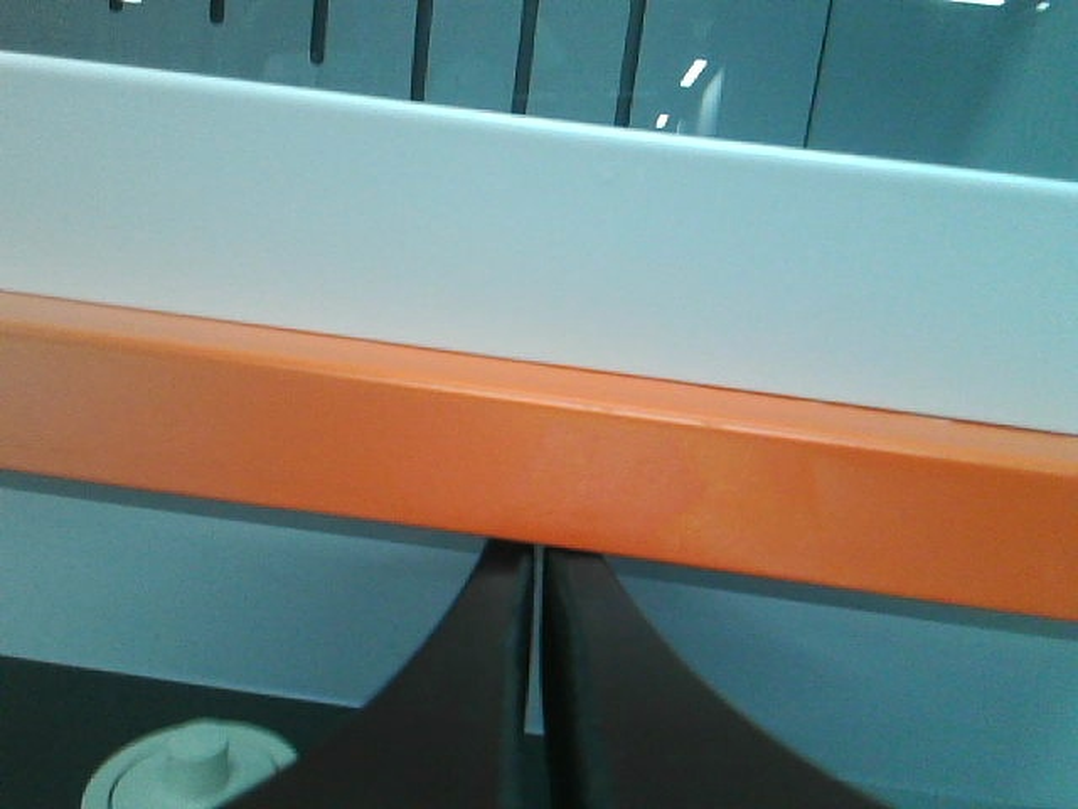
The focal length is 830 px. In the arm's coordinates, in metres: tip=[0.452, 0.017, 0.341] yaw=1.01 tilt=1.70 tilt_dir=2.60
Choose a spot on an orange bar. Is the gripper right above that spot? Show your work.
Orange bar: pixel (839, 496)
Spot straight below the gripper: (544, 587)
Offset right in the image ≈ 0.038 m
Offset up in the image ≈ -0.002 m
Image right, in the arm's axes = (cos(yaw), sin(yaw)) = (cos(1.01), sin(1.01)) = (0.532, 0.847)
Image up, in the arm's axes = (-sin(yaw), cos(yaw)) = (-0.847, 0.532)
Move = offset right × image right + offset up × image up = 0.038 × (0.532, 0.847) + (-0.002) × (-0.847, 0.532) = (0.022, 0.031) m
Goal = tip + move = (0.452, 0.017) + (0.022, 0.031) = (0.474, 0.048) m
Distance to move = √(0.022² + 0.031²) = 0.038 m
Lined up (within 0.02 m)? 0.038 ≥ 0.02, so no
